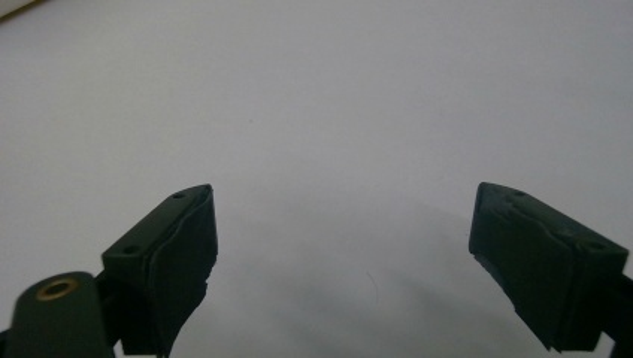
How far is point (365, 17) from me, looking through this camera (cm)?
About 24.2 centimetres.
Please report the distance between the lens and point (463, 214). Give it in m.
Roughly 0.134 metres.
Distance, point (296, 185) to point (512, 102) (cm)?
approx 12.6 centimetres
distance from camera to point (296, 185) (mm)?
Point (296, 185) sits about 149 millimetres away.
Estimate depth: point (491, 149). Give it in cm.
It's 15.5 centimetres away.
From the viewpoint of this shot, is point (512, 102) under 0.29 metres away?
yes
